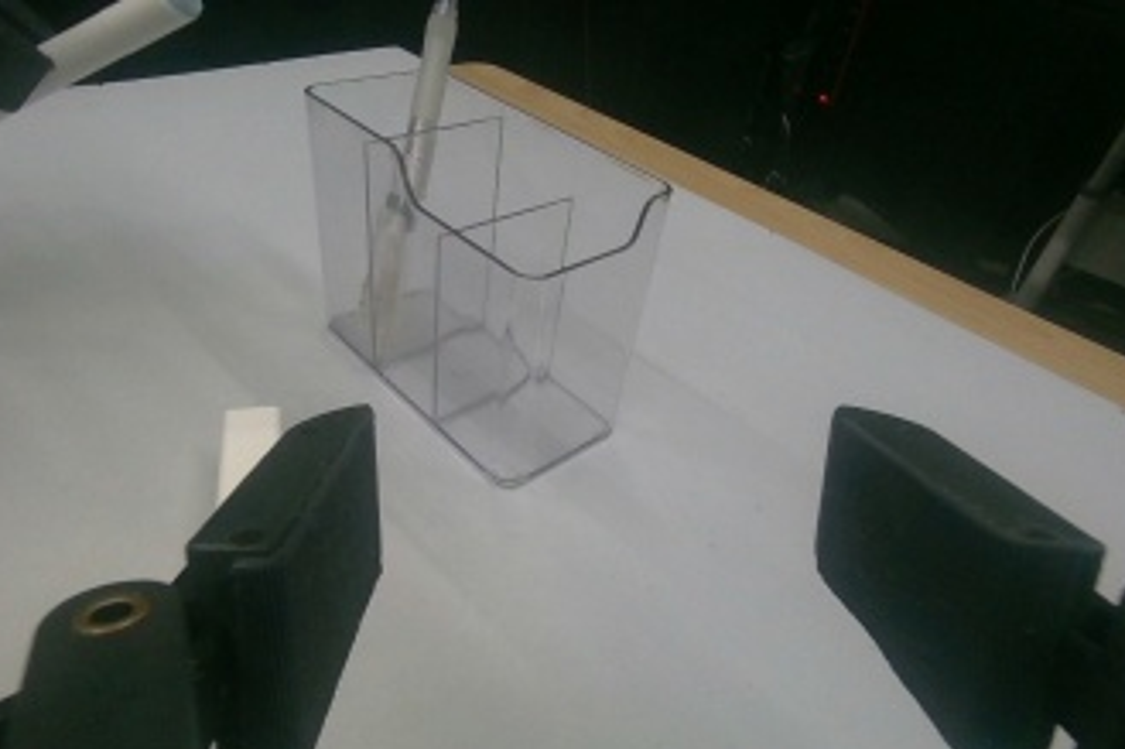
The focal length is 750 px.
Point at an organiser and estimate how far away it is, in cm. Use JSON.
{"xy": [446, 285], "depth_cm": 23.8}
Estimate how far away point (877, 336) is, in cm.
37.2
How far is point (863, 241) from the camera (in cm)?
49.9
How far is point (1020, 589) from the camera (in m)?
0.06
